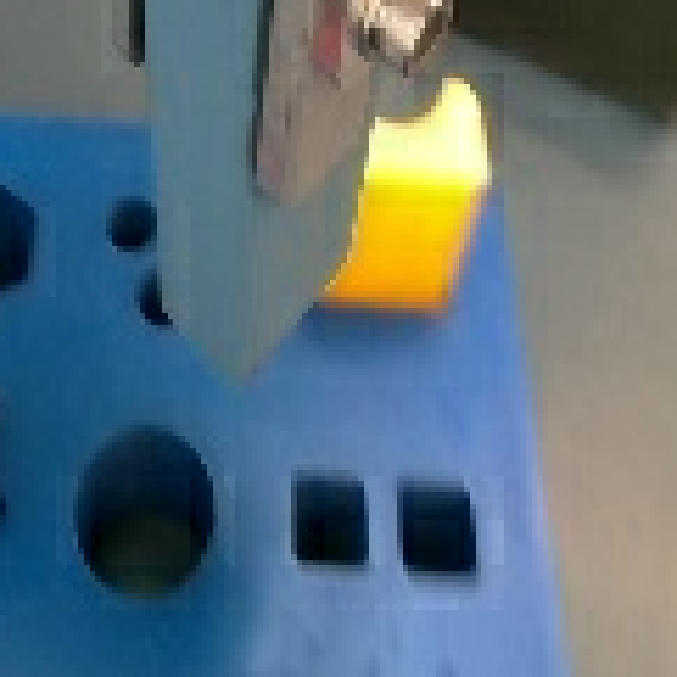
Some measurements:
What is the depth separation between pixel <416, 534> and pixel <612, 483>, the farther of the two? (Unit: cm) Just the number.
4.9
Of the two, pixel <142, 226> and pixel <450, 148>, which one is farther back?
pixel <142, 226>
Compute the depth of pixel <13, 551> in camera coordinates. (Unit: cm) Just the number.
25.2
